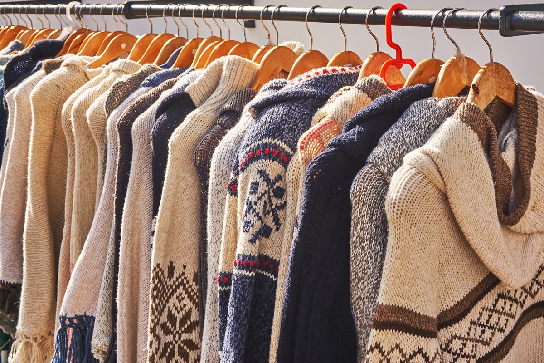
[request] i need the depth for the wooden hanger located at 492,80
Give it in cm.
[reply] 130.3
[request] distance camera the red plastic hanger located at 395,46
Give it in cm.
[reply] 150.5
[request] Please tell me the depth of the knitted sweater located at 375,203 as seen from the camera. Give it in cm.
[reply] 117.7
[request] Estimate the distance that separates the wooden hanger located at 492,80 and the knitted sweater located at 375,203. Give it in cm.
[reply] 30.1
